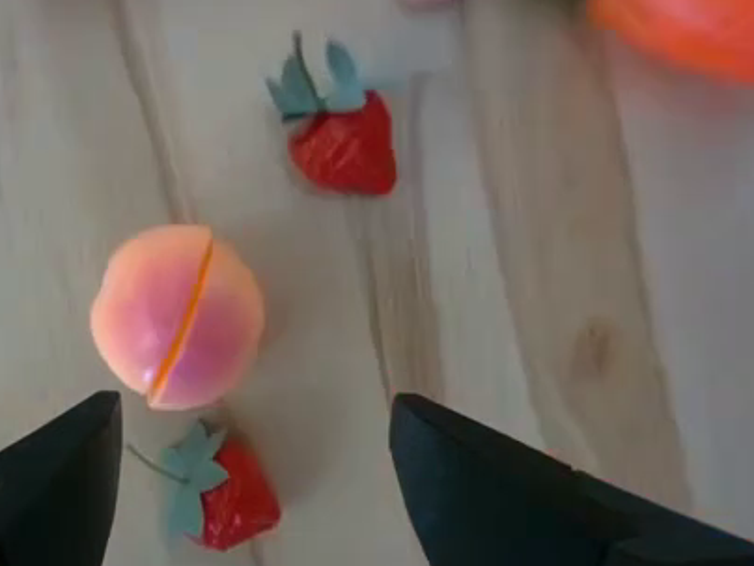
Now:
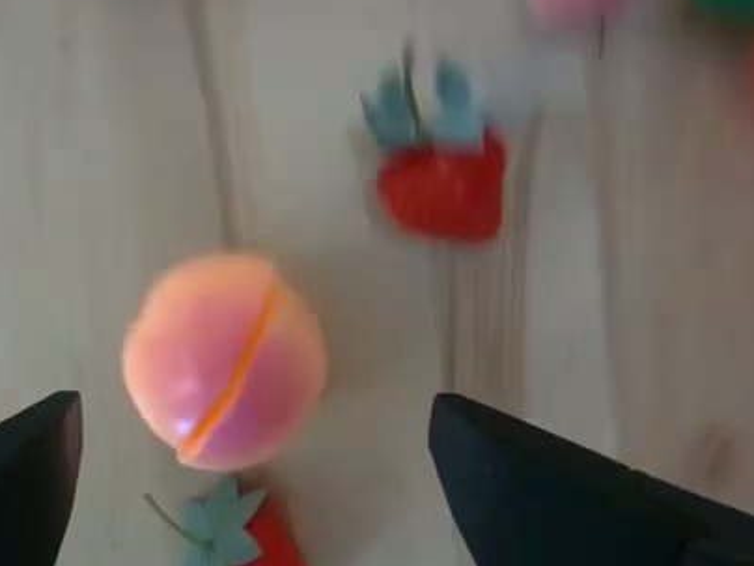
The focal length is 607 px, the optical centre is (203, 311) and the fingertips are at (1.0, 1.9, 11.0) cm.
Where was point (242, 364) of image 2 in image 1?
[189, 313]
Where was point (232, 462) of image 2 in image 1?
[193, 400]
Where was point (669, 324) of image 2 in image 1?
[547, 243]
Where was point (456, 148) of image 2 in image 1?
[348, 116]
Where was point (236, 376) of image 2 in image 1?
[185, 324]
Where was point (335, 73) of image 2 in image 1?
[241, 61]
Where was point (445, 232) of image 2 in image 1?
[349, 188]
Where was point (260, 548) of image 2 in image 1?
[228, 473]
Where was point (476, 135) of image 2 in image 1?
[361, 103]
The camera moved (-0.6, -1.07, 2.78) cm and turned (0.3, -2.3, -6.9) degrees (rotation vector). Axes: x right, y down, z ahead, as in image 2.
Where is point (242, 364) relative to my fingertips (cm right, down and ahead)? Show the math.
Same point in image 1: (189, 313)
Lens distortion: small
With the camera's turn undone = (189, 313) rotated by (-0.3, 2.3, 6.9) degrees = (213, 316)
Parallax in y = 316 - 364 = -48 px
Pixels from centre = 316 - 311 = 5 px
Depth = (focal length · move down - pixels from centre · move ahead) / parallax = (607 · (-1.07) - 5 · 2.78) / (-48) = (-649.49 - 13.9) / (-48) = -663.39 / (-48) = 13.8 cm
Right of the camera = (x - centre x) · depth / focal length = (242 - 203) · 13.8 / 607 = 0.9 cm
Down from the camera = (y - centre y) · depth / focal length = (364 - 311) · 13.8 / 607 = 1.2 cm
From the fingertips = (right, down, depth) - fingertips = (0.9, 1.2, 13.8) - (1.0, 1.9, 11.0) = (-0.1, -0.7, 2.8) cm
Between the fingers? no
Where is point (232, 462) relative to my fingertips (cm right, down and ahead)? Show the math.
Same point in image 1: (193, 400)
Lens distortion: small
With the camera's turn undone = (193, 400) rotated by (-0.3, 2.3, 6.9) degrees = (206, 403)
Parallax in y = 403 - 462 = -59 px
Pixels from centre = 403 - 311 = 92 px
Depth = (focal length · move down - pixels from centre · move ahead) / parallax = (607 · (-1.07) - 92 · 2.78) / (-59) = (-649.49 - 255.76) / (-59) = -905.25 / (-59) = 15.3 cm
Right of the camera = (x - centre x) · depth / focal length = (232 - 203) · 15.3 / 607 = 0.7 cm
Down from the camera = (y - centre y) · depth / focal length = (462 - 311) · 15.3 / 607 = 3.8 cm
From the fingertips = (right, down, depth) - fingertips = (0.7, 3.8, 15.3) - (1.0, 1.9, 11.0) = (-0.3, 1.9, 4.3) cm
Between the fingers? no
